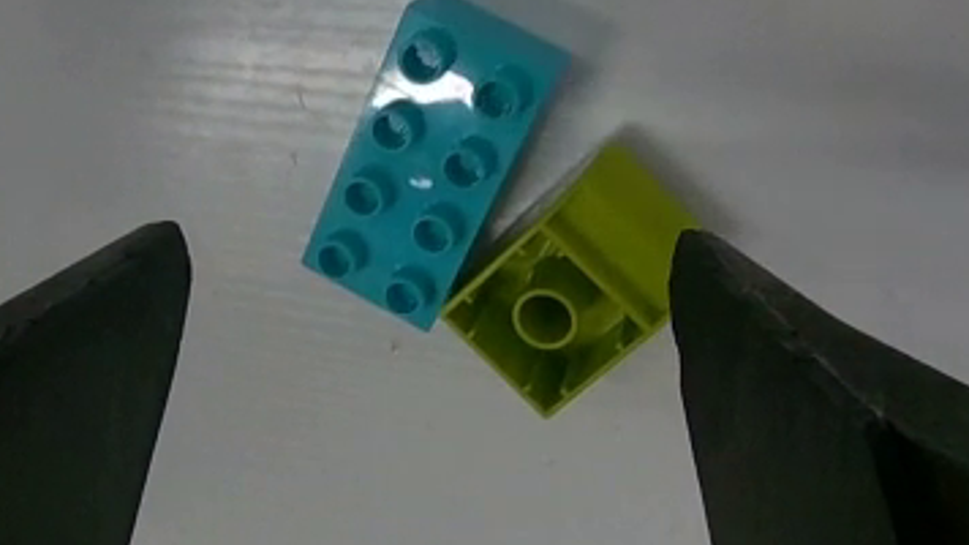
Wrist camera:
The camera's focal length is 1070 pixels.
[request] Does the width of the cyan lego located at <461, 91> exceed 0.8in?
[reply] Yep.
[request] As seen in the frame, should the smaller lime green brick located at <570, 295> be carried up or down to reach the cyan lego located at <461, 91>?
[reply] Up.
